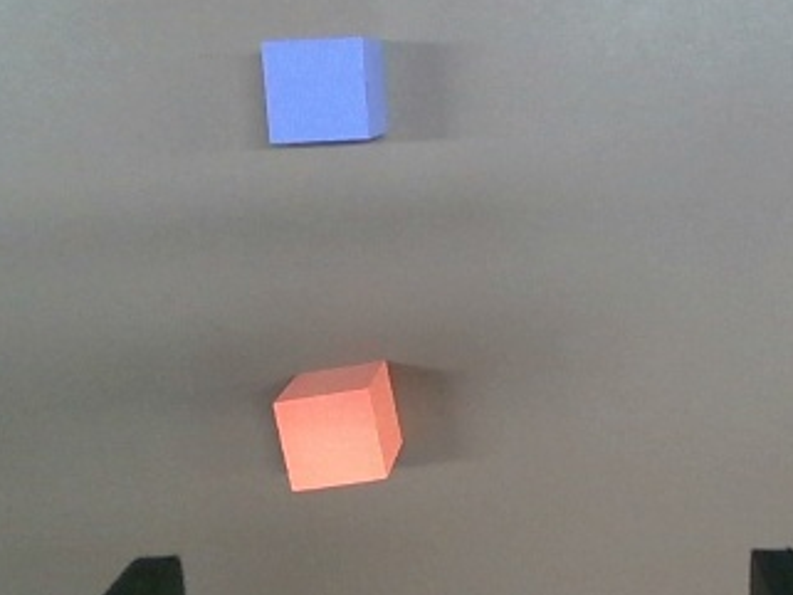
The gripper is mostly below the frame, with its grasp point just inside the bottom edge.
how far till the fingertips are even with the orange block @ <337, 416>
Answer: 42.1 centimetres.
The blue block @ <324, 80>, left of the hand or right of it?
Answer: Left.
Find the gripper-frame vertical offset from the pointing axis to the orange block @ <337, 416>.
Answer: 11.1 centimetres down.
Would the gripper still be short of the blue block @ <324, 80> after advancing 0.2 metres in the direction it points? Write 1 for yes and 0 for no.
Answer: 1
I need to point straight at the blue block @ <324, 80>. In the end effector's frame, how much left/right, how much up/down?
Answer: 10.7 centimetres left and 9.6 centimetres up.
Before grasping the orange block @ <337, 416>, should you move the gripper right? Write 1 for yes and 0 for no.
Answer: 0
